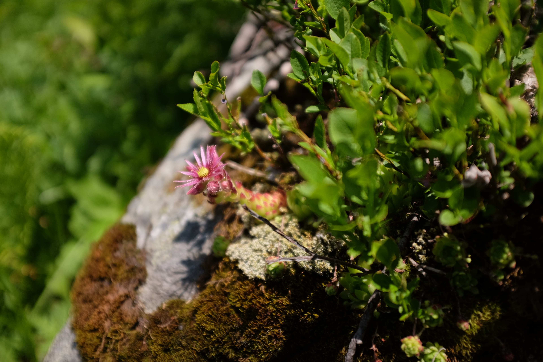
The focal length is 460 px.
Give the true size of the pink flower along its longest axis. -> 30 millimeters.
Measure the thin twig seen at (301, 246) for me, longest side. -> 68 millimeters.
